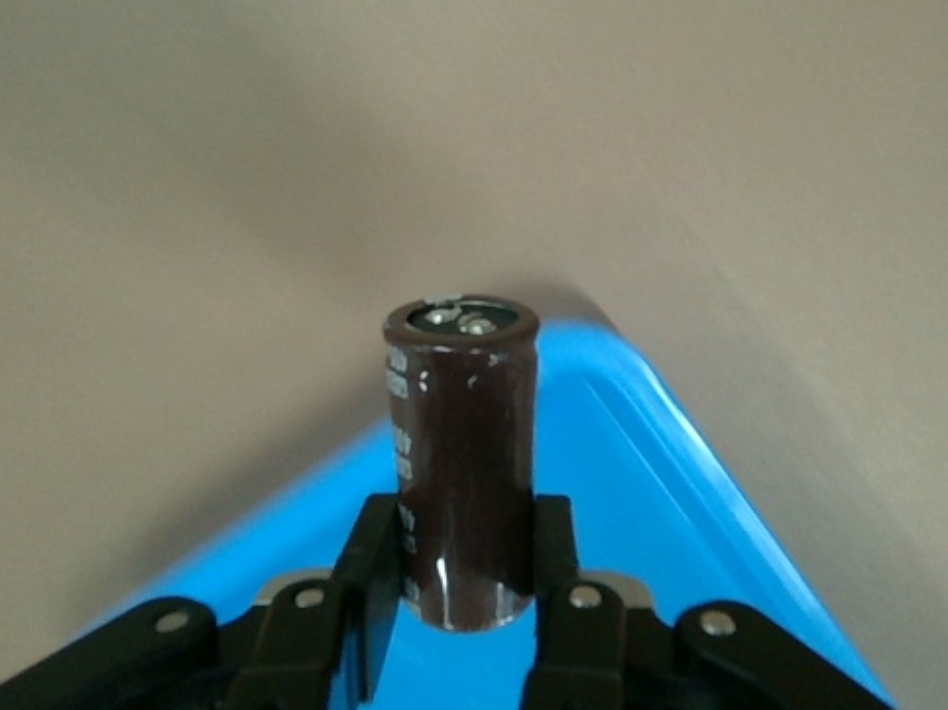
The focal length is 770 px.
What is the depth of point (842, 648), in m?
0.275
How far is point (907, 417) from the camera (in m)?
0.295
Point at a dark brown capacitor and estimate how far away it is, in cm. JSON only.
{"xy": [461, 376], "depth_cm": 13.4}
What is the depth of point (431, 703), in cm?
31.9
